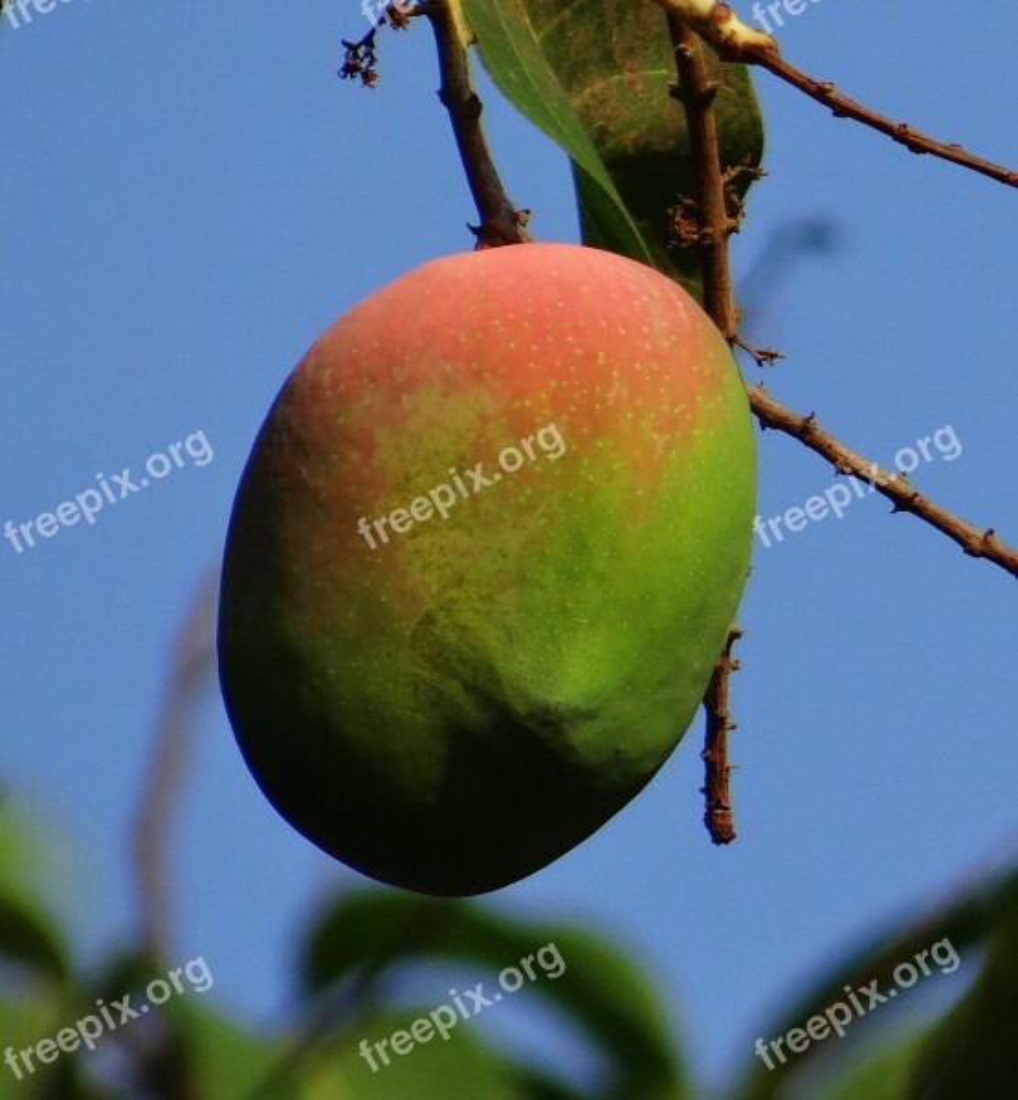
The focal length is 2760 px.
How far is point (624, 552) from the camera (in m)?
0.444
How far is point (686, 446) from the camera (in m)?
0.459
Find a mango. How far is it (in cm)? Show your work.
Pixel: (488, 563)
Endpoints: (362, 871), (609, 255)
Span in pixels = √((609 − 362)² + (871 − 255)²) = 664 px
Physical span ≈ 10.8 cm
Distance from the camera = focal length × physical span / span in pixels = 2760 × 10.8 / 664 = 44.9 cm
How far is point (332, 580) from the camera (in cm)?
44.5
